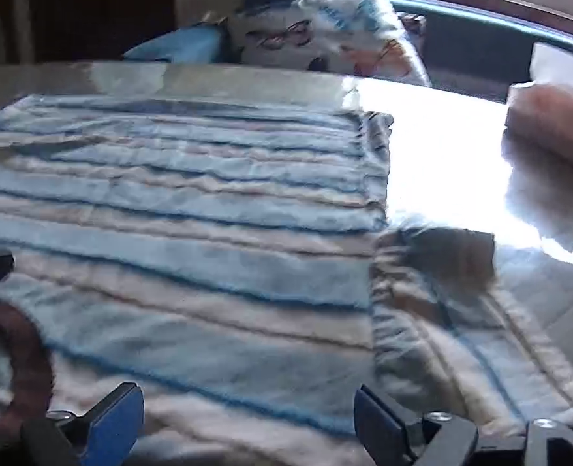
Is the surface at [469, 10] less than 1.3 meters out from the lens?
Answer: no
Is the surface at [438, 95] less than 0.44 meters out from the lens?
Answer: no
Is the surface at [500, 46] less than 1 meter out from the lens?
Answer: no
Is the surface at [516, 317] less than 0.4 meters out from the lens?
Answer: yes
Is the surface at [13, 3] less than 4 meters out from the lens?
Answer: yes
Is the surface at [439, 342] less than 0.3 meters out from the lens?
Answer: yes
